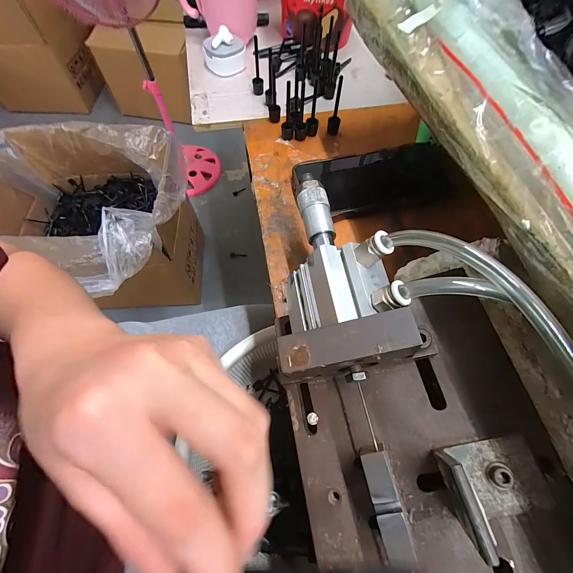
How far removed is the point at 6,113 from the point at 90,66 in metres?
0.640

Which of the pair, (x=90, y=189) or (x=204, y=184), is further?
(x=204, y=184)

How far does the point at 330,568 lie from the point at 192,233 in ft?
2.951

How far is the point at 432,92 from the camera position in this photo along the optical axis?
0.579 feet

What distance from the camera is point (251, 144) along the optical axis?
1.120 ft

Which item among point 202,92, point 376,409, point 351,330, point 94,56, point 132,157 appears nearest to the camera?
point 351,330

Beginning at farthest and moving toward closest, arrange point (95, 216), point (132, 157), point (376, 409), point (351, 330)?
point (95, 216)
point (132, 157)
point (376, 409)
point (351, 330)

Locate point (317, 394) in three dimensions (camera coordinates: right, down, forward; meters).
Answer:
(0.022, 0.078, 0.203)

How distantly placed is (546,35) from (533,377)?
0.708 ft

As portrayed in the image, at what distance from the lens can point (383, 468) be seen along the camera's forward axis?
151 millimetres

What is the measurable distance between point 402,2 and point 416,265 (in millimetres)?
196

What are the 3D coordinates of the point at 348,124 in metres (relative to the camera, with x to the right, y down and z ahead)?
(0.078, -0.205, 0.358)

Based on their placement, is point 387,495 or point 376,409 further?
point 376,409

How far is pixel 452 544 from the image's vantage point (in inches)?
6.12

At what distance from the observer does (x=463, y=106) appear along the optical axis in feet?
0.543

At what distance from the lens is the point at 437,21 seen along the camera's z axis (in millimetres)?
194

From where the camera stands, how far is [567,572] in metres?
0.140

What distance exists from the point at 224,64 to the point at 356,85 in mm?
189

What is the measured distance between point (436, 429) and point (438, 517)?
1.80 inches

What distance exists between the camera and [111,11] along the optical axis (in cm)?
72.5

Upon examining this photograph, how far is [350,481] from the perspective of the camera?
180mm

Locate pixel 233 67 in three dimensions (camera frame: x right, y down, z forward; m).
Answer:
(-0.075, -0.306, 0.396)

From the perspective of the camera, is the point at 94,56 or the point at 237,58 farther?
the point at 94,56
